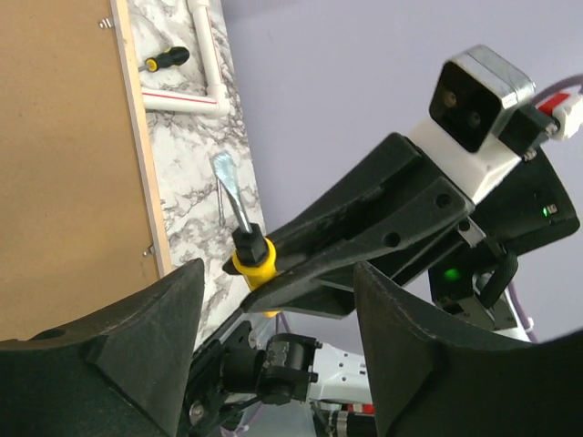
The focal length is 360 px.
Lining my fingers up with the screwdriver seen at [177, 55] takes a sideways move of 15.4 cm to the left.
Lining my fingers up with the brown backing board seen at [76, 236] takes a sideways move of 18.4 cm to the left.
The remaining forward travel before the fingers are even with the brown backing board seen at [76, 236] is 10.9 cm.
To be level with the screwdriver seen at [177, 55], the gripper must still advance 40.9 cm.
